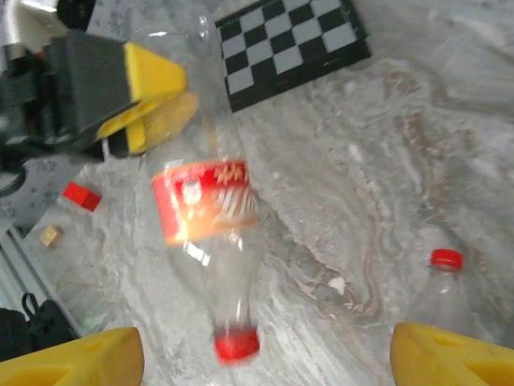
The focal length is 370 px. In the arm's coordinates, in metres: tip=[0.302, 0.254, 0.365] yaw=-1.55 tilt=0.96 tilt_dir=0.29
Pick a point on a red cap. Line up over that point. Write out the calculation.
Red cap: at (446, 259)
Where the gripper would land: (385, 376)
Offset right in the image ≈ 0.078 m
Offset up in the image ≈ 0.101 m
Image right, in the arm's axes = (cos(yaw), sin(yaw)) = (cos(-1.55), sin(-1.55)) = (0.021, -1.000)
Image up, in the arm's axes = (-sin(yaw), cos(yaw)) = (1.000, 0.021)
Move = offset right · image right + offset up · image up = 0.078 · (0.021, -1.000) + 0.101 · (1.000, 0.021) = (0.103, -0.076) m
Target = tip + move = (0.302, 0.254) + (0.103, -0.076) = (0.405, 0.178) m
Distance to move = √(0.103² + (-0.076)²) = 0.128 m
Lined up before moving (within 0.02 m)? 0.128 ≥ 0.02, so no
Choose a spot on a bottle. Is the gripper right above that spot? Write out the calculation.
Bottle: at (197, 162)
Where the gripper would land: (385, 376)
Offset right in the image ≈ -0.069 m
Offset up in the image ≈ 0.113 m
Image right, in the arm's axes = (cos(yaw), sin(yaw)) = (cos(-1.55), sin(-1.55)) = (0.021, -1.000)
Image up, in the arm's axes = (-sin(yaw), cos(yaw)) = (1.000, 0.021)
Move = offset right · image right + offset up · image up = -0.069 · (0.021, -1.000) + 0.113 · (1.000, 0.021) = (0.112, 0.071) m
Target = tip + move = (0.302, 0.254) + (0.112, 0.071) = (0.414, 0.325) m
Distance to move = √(0.112² + 0.071²) = 0.133 m
Lined up (within 0.02 m)? 0.133 ≥ 0.02, so no
